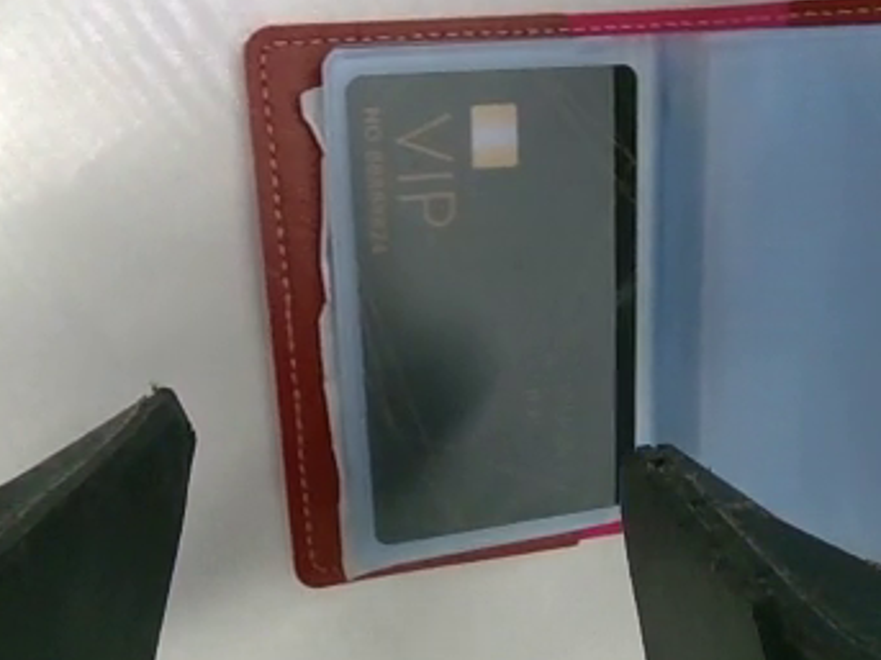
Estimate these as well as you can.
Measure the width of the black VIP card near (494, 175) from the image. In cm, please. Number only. 5.2
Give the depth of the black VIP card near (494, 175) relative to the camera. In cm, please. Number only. 18.1
